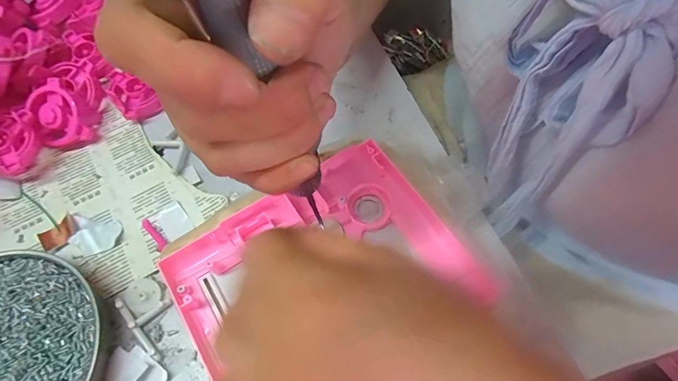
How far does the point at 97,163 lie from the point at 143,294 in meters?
0.12

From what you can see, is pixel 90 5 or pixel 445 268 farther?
pixel 90 5

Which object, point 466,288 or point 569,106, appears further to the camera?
point 466,288

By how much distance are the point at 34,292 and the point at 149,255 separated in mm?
73

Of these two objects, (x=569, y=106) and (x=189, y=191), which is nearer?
(x=569, y=106)

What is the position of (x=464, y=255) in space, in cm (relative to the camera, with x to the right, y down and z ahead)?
(7.8, 4.1, 24.6)

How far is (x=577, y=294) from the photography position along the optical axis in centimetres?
33.9

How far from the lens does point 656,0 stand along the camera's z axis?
0.15 m

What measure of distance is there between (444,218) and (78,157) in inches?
11.70

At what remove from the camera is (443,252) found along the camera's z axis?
249 mm

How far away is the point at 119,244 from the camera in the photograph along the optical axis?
290 mm

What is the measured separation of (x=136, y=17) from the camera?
0.10 meters

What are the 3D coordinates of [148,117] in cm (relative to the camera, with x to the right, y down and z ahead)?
(-16.5, -6.4, 34.1)

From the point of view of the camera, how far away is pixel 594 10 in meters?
0.16

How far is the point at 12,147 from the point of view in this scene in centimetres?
29.9

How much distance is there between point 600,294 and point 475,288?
0.17 m

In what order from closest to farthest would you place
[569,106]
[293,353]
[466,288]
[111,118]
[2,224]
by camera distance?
[293,353] → [569,106] → [466,288] → [2,224] → [111,118]

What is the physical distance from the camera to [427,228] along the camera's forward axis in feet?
0.84

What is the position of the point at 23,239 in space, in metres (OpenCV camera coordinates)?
(-0.236, 0.037, 0.294)

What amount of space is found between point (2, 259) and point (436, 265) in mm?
289

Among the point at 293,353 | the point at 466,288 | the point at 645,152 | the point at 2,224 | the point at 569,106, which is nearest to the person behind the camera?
the point at 293,353

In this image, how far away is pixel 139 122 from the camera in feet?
1.11

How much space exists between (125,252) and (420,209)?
0.21 m
